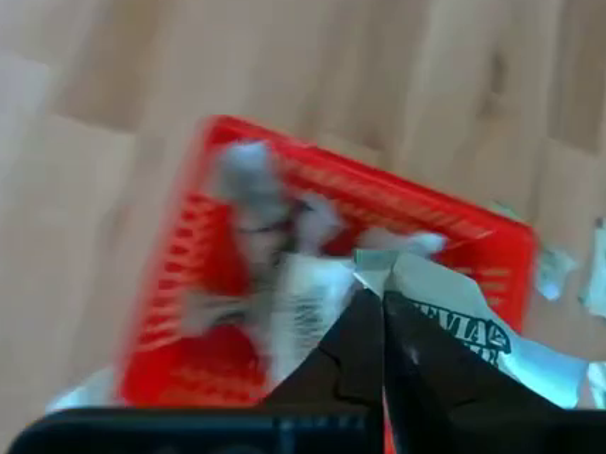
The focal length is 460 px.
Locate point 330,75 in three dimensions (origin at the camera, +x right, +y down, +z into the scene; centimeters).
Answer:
(1.5, -8.2, 25.0)

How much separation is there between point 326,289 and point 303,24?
148mm

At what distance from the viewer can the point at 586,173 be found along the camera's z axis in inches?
10.73

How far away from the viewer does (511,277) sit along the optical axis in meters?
0.201

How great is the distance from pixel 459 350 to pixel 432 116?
0.685ft

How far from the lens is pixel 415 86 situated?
0.258m

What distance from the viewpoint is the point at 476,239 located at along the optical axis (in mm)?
215

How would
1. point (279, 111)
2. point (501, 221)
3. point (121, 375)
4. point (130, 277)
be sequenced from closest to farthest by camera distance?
point (121, 375) < point (501, 221) < point (130, 277) < point (279, 111)

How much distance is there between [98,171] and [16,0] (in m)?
0.087

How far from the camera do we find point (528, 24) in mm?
278

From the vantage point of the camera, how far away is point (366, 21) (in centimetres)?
25.7

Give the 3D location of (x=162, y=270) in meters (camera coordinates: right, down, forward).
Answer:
(-0.049, 0.016, 0.167)

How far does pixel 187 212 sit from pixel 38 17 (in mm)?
132

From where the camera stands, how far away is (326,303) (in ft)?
0.627

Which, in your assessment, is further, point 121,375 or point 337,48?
point 337,48

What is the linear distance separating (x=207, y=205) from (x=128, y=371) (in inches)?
2.66

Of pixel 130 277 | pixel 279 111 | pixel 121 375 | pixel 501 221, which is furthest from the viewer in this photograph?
pixel 279 111

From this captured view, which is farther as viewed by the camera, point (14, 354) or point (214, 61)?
point (214, 61)

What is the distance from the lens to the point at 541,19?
0.281 metres

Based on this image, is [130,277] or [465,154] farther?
[465,154]

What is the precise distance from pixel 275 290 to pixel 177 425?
0.583 ft

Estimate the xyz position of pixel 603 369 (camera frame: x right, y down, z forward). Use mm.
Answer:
(178, 85, 254)

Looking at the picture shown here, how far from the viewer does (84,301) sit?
21.4 cm
